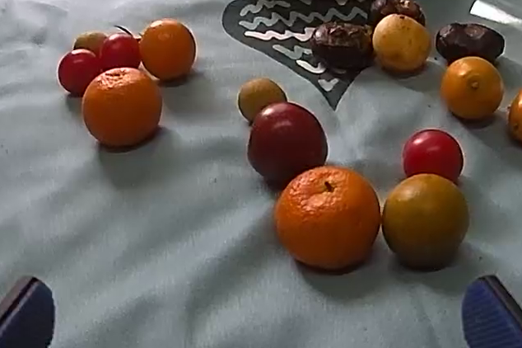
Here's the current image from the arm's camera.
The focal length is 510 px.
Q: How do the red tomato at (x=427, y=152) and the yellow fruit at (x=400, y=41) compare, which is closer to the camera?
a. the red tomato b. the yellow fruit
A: a
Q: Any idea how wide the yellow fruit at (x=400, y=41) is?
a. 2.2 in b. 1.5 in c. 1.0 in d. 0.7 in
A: b
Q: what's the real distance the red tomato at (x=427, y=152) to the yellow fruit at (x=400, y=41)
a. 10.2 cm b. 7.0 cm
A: a
